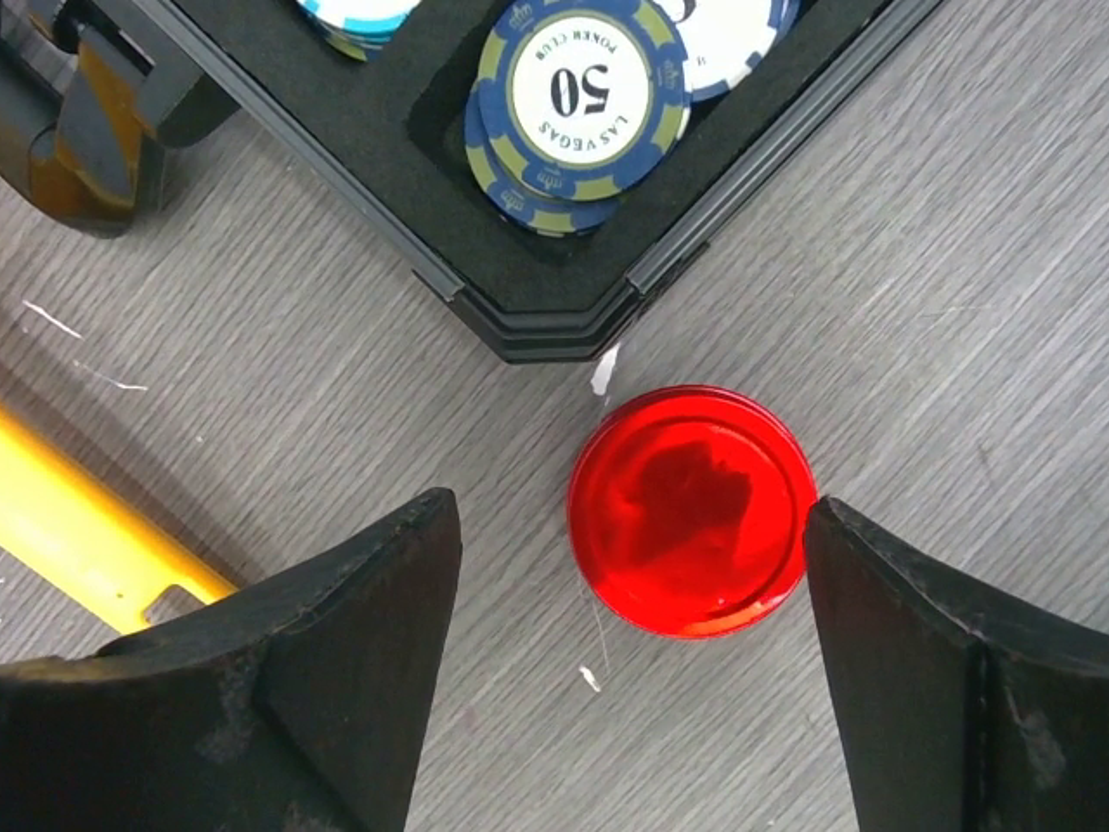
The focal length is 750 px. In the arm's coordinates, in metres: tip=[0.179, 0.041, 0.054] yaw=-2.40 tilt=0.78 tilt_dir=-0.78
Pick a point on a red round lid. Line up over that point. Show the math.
Red round lid: pixel (690, 501)
Spot straight below the gripper: (641, 485)
Gap right in the picture ~ 0.012 m
Gap up in the picture ~ -0.004 m
Picture right, in the arm's axes = (cos(yaw), sin(yaw)) = (cos(-2.40), sin(-2.40)) = (-0.737, -0.675)
Picture up, in the arm's axes = (-sin(yaw), cos(yaw)) = (0.675, -0.737)
Move = gap right * picture right + gap up * picture up = 0.012 * (-0.737, -0.675) + (-0.004) * (0.675, -0.737) = (-0.012, -0.005) m
Target = tip + move = (0.179, 0.041) + (-0.012, -0.005) = (0.167, 0.036) m
Length of the move = sqrt((-0.012)**2 + (-0.005)**2) = 0.013 m
Lined up already (within 0.02 m)? 0.013 < 0.02, so yes
